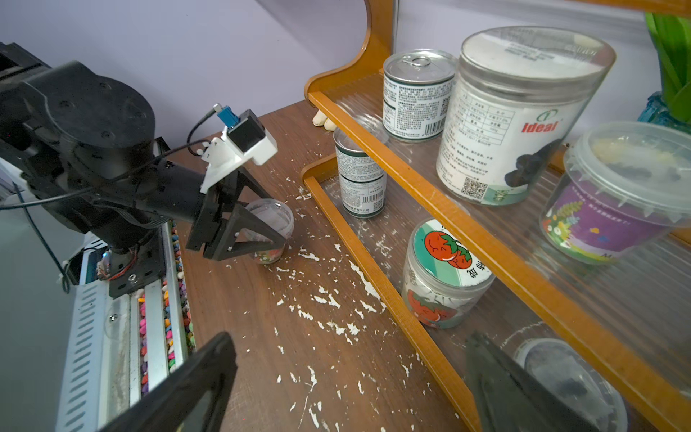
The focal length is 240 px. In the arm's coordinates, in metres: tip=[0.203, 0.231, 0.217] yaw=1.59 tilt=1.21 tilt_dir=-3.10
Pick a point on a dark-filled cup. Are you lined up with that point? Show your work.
Dark-filled cup: at (560, 378)
Going straight down, the gripper lands at: (360, 411)
Gap right in the image ~ 0.157 m
Gap up in the image ~ 0.012 m
Image right, in the arm's axes = (cos(yaw), sin(yaw)) = (cos(1.59), sin(1.59)) = (-0.019, 1.000)
Image up, in the arm's axes = (-sin(yaw), cos(yaw)) = (-1.000, -0.019)
Move = gap right * image right + gap up * image up = 0.157 * (-0.019, 1.000) + 0.012 * (-1.000, -0.019) = (-0.015, 0.157) m
Target = tip + move = (0.203, 0.231) + (-0.015, 0.157) = (0.188, 0.388) m
Length of the move = sqrt((-0.015)**2 + 0.157**2) = 0.158 m
Lined up (within 0.02 m)? 0.158 >= 0.02, so no
